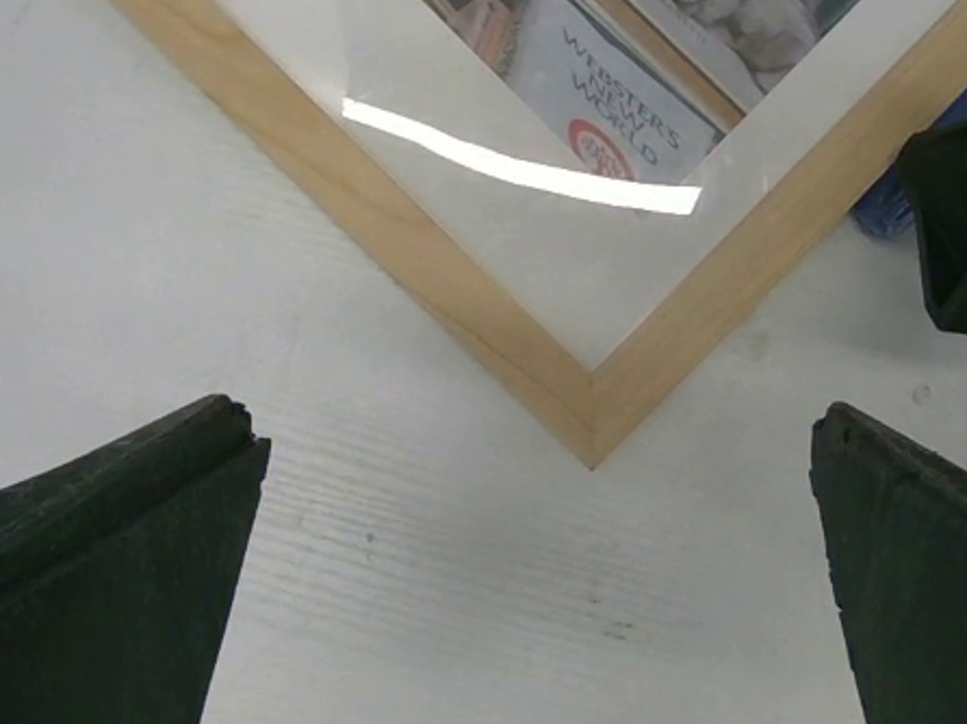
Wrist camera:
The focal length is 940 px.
1. How far ahead along the tool axis is the screwdriver from the TCP?
13.8 centimeters
2. What direction, left or right, puts the gripper in line with the screwdriver?
right
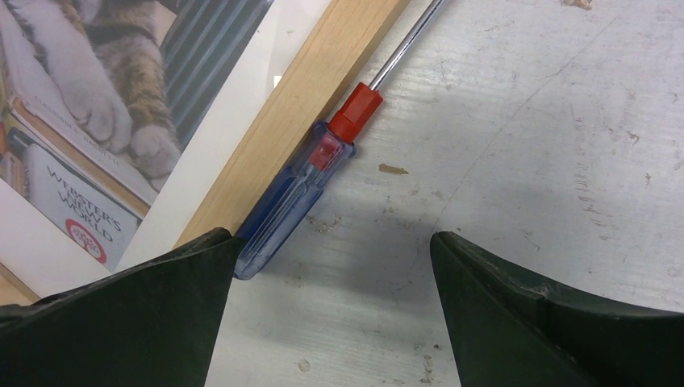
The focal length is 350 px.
3. How far ahead along the tool axis is the wooden bar at (355, 23) from the TCP?
5.1 centimeters
4. What direction, left or right, puts the gripper in line with the screwdriver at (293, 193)?
left
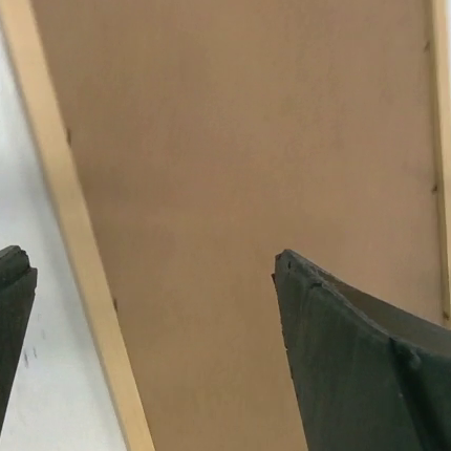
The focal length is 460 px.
5. How far ahead along the tool axis is the brown backing board at (248, 70) from the TCP?
17.4 centimeters
6. What direction, left or right, puts the gripper in line with the brown backing board at (248, 70)?
right
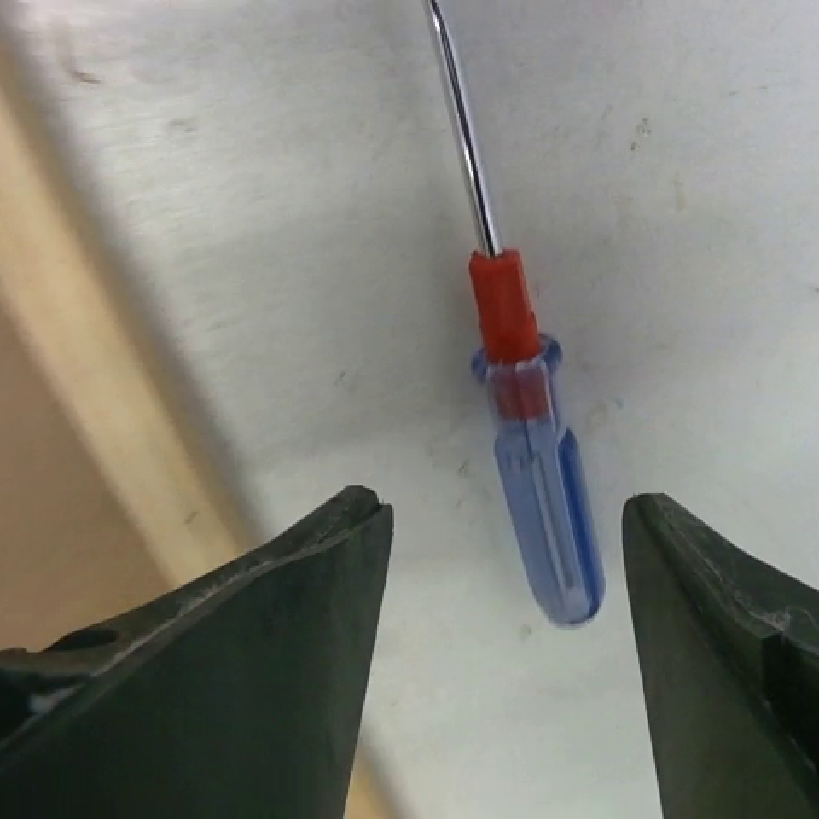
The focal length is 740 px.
7. How far ahead along the tool axis is the screwdriver from the TCP?
3.2 centimeters
